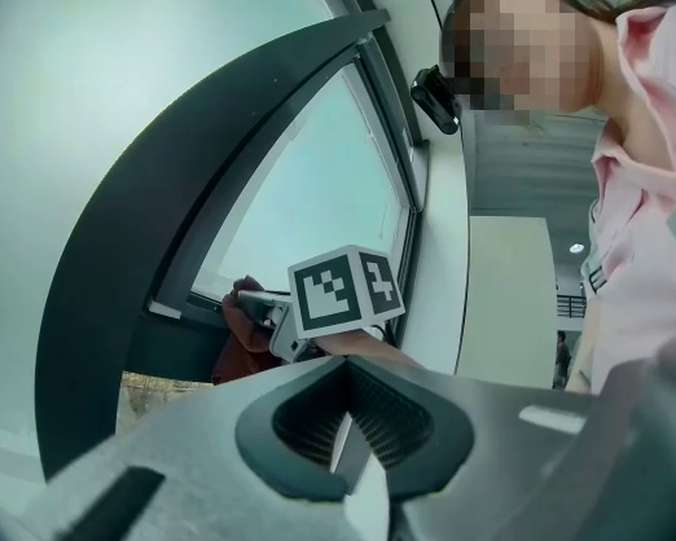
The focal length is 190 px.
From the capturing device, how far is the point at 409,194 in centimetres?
91.3

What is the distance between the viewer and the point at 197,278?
0.256m

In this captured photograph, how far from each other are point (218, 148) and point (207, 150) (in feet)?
0.039

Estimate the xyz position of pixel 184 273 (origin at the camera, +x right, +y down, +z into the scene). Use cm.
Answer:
(-15.7, 0.5, 17.2)

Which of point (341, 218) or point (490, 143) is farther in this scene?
point (490, 143)

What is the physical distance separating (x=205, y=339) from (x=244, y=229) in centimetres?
18.8

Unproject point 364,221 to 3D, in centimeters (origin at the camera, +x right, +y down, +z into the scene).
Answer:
(9.5, -17.4, 68.3)

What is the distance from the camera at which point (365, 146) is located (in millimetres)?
650

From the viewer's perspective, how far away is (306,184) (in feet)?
1.395

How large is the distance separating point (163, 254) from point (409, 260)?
940 millimetres

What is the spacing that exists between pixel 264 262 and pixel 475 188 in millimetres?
2213

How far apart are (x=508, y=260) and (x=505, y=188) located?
55.42 inches

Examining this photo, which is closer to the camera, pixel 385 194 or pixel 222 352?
pixel 222 352

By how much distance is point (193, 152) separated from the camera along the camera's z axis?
5.47 inches

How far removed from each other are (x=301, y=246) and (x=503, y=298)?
88.7cm

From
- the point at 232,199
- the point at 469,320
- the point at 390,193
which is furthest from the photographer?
the point at 390,193

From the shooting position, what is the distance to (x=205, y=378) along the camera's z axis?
0.207m

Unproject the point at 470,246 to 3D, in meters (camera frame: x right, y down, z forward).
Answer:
(0.665, -0.115, 0.867)

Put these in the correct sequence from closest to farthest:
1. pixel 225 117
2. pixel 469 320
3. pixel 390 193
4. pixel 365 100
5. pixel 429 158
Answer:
pixel 225 117
pixel 365 100
pixel 469 320
pixel 390 193
pixel 429 158

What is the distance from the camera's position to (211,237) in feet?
0.633

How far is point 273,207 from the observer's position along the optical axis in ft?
1.182

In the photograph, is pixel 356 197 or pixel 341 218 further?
pixel 356 197

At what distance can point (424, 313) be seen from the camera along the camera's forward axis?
85.7cm
